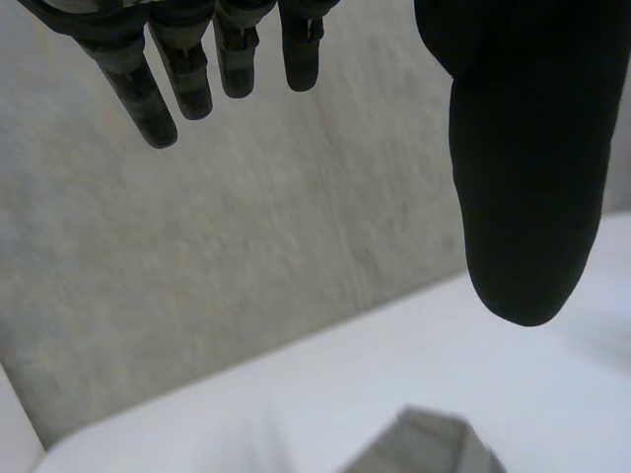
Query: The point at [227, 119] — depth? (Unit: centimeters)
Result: about 62.8 cm
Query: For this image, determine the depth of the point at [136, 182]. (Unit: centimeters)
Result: about 60.2 cm
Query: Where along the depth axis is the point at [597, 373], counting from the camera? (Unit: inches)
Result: about 17.9 in
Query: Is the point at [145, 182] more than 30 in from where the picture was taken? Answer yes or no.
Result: no
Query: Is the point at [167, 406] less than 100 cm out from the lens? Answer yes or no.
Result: yes
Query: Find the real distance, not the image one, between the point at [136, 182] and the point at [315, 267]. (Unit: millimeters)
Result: about 329 mm
